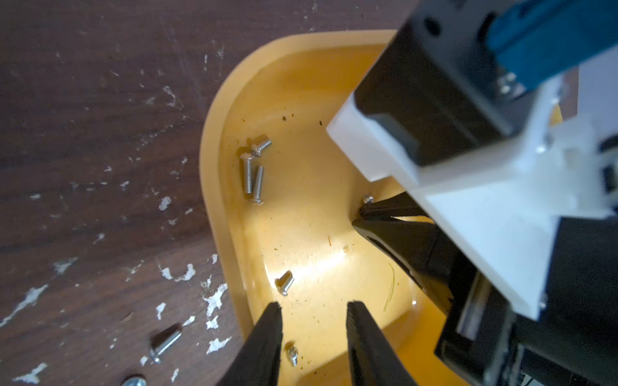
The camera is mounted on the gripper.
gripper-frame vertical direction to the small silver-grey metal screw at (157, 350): down
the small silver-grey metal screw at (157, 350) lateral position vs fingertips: left: 9.1 cm
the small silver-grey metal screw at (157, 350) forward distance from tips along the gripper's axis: 1.2 cm
